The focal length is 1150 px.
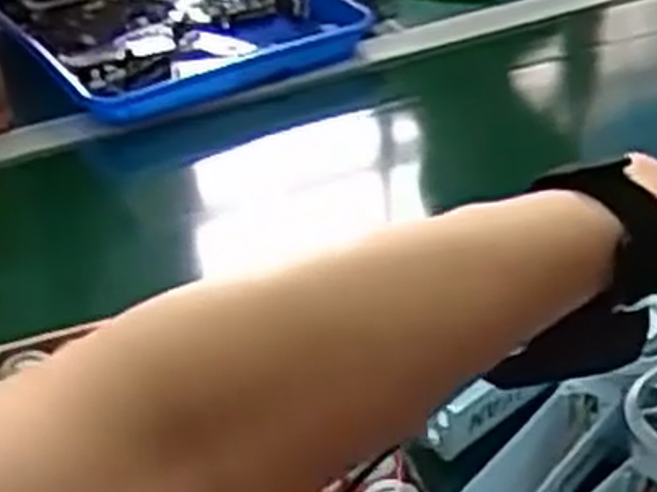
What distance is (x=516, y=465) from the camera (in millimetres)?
496

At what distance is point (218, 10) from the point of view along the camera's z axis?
3.361 feet

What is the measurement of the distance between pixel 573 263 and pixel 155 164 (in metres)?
0.523

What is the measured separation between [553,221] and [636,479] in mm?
133

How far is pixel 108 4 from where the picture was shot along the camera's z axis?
986 millimetres

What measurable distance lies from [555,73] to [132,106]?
0.321 m

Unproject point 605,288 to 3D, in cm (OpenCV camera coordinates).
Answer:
(9.6, 1.5, 39.6)

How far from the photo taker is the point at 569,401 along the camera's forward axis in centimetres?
49.1

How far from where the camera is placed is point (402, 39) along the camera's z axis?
938mm

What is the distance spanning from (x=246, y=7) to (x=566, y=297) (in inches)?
27.27

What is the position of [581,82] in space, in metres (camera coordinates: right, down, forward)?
(0.196, -0.127, 0.896)

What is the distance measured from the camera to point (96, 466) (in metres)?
0.271

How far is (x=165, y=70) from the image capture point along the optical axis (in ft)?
2.970

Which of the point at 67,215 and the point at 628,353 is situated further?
the point at 67,215

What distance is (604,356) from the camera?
44.3 centimetres

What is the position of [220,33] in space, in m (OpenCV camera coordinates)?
(-0.089, -0.175, 0.958)

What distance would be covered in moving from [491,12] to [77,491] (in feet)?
2.492

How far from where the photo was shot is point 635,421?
0.445 meters

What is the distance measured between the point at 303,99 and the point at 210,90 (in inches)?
2.77
